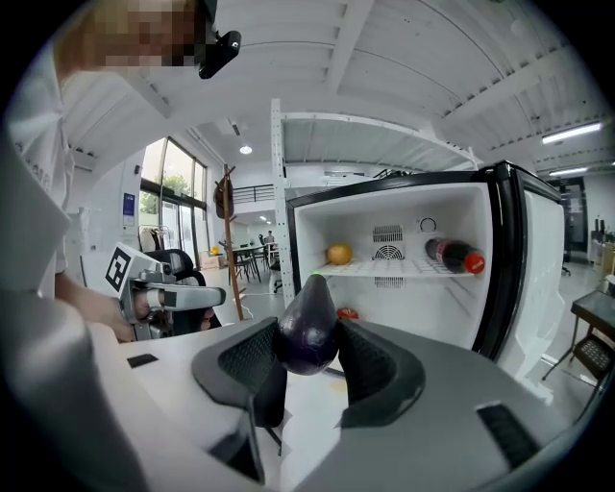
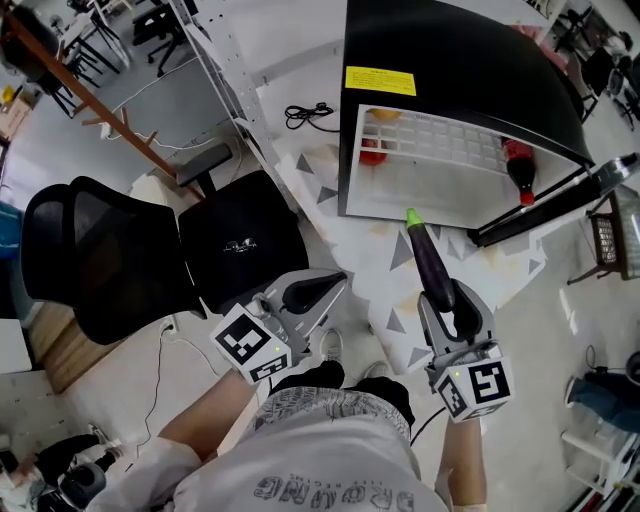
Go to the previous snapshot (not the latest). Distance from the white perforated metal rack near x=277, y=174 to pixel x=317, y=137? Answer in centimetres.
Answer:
49.3
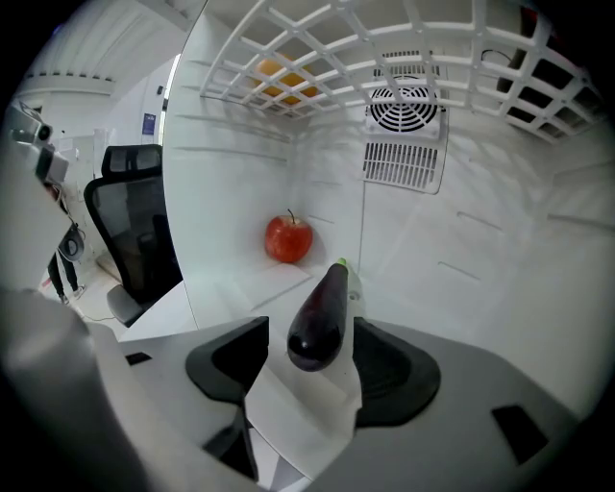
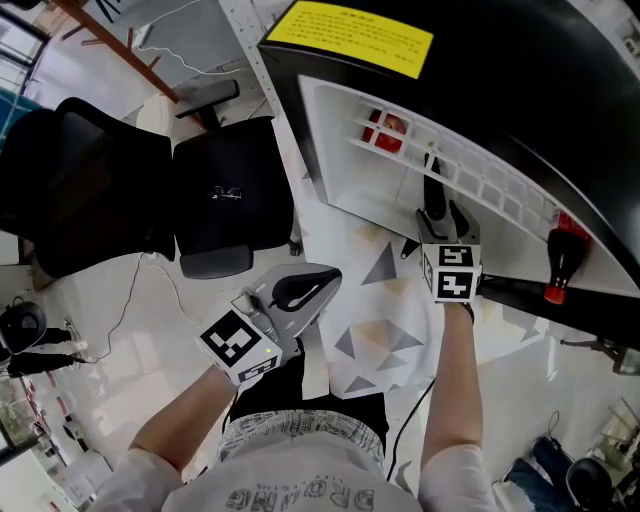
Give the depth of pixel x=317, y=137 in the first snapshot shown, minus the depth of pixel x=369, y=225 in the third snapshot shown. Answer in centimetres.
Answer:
67.6
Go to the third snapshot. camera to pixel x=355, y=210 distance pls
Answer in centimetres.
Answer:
19.5
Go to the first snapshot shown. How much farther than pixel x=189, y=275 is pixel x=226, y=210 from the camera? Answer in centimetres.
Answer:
16.1
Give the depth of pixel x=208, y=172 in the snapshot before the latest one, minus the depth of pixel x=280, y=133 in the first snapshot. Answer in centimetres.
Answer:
-48.6
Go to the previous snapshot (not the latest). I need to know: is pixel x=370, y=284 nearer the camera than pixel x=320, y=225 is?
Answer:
yes
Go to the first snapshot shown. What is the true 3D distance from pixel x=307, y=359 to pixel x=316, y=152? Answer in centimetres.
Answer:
130.5
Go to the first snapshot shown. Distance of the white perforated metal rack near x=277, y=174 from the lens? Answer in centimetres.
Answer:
65.8
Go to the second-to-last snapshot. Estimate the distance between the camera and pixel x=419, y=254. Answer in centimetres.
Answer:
15.0
